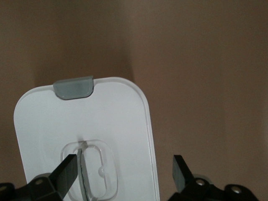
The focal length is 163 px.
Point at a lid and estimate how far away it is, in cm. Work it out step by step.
Pixel: (122, 113)
Endpoints: (20, 152), (152, 137)
Apparent span = √((152 - 20)² + (152 - 137)²) = 133 px
True span ≈ 23.4 cm
Depth = focal length · true span / apparent span = 163 · 23.4 / 133 = 28.7 cm
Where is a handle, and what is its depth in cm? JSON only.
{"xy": [83, 175], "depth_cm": 28.0}
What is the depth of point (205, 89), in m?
0.42
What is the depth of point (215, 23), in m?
0.40
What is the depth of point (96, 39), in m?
0.40
